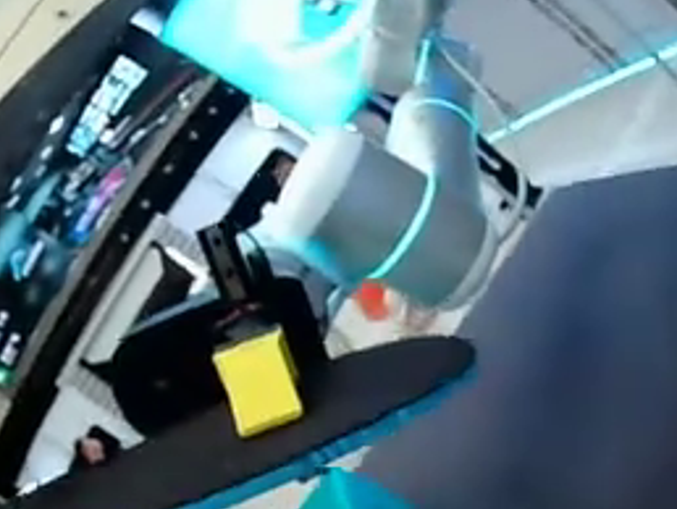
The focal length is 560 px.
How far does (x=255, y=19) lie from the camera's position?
4.956 ft

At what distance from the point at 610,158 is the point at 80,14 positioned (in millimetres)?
5092

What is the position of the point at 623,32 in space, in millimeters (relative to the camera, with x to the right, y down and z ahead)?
(1869, -1584, 3205)

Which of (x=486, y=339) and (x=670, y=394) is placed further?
(x=486, y=339)

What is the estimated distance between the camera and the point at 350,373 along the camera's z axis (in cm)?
19.5

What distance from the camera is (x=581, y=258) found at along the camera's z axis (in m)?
0.805

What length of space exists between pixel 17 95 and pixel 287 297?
243.16 inches

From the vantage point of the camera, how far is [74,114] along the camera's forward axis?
601.1 cm

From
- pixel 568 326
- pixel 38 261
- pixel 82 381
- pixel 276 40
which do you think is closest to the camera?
pixel 568 326

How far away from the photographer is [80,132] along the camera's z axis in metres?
6.092

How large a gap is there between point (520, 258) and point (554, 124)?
3754 mm

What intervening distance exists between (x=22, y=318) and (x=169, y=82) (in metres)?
3.427

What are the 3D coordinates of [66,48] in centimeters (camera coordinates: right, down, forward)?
(-288.0, -232.9, 520.8)

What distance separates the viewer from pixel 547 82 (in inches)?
169.07

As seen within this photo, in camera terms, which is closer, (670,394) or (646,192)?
(670,394)

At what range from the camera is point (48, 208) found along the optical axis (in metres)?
6.164

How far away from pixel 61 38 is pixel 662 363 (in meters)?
6.075

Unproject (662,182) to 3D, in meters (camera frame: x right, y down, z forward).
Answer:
(0.469, -0.124, 0.715)

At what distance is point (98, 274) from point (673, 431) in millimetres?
7147

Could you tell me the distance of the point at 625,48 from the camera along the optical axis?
10.894 ft

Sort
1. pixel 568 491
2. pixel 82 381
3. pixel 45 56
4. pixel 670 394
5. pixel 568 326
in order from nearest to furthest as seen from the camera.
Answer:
pixel 670 394 < pixel 568 491 < pixel 568 326 < pixel 45 56 < pixel 82 381

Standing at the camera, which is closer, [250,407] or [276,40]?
[250,407]

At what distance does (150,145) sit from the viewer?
627.6cm
